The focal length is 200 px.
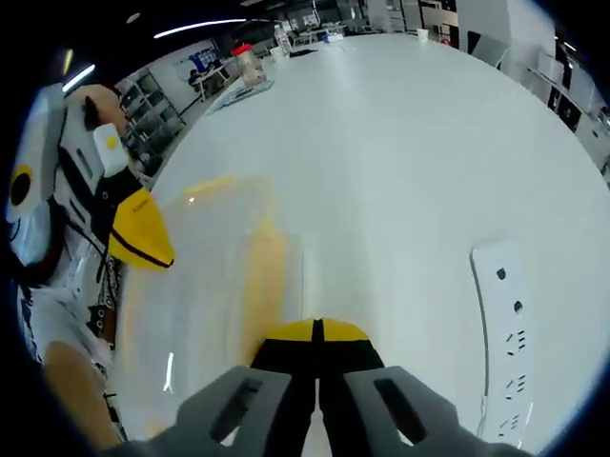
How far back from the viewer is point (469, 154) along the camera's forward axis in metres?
0.18

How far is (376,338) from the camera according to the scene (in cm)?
12.7

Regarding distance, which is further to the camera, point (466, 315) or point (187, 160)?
point (187, 160)

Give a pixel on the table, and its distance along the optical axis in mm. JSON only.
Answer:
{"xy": [400, 144], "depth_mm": 213}

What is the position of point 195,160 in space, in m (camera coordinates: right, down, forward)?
(-0.258, -0.155, 0.357)

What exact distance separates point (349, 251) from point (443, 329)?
10.1 centimetres

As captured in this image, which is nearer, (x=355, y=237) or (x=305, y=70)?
(x=355, y=237)

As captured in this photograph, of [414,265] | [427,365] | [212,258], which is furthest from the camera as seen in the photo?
[212,258]

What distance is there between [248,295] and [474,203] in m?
0.23

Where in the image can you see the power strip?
[504, 343]

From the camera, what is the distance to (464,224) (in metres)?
0.14

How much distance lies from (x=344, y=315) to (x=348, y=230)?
0.07 metres

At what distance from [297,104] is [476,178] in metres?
0.34

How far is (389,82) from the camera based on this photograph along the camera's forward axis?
1.040 ft

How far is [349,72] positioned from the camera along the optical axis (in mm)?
393

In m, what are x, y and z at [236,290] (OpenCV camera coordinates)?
(-0.076, 0.056, 0.177)

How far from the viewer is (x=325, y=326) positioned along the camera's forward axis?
9.4cm

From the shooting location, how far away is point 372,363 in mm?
61

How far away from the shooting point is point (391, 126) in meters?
0.23
